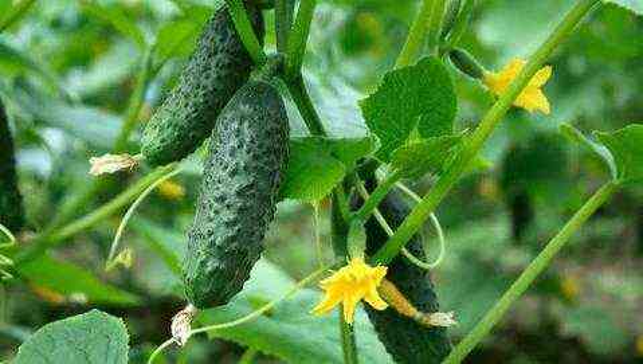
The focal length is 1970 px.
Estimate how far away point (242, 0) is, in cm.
88.9
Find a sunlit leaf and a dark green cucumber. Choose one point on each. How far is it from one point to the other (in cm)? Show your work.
Sunlit leaf: at (411, 105), depth: about 88.2 cm
Dark green cucumber: at (235, 194), depth: about 85.0 cm
Offset across the image: about 8.7 cm
Depth offset = 88.2 - 85.0 = 3.2 cm
Distance = sqrt(offset across the image^2 + depth offset^2) = sqrt(8.7^2 + 3.2^2) = 9.3 cm
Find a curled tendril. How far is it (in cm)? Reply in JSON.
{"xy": [391, 231], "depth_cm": 92.3}
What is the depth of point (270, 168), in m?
0.861
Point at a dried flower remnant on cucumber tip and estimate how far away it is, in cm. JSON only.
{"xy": [411, 309], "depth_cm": 91.2}
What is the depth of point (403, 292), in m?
0.931
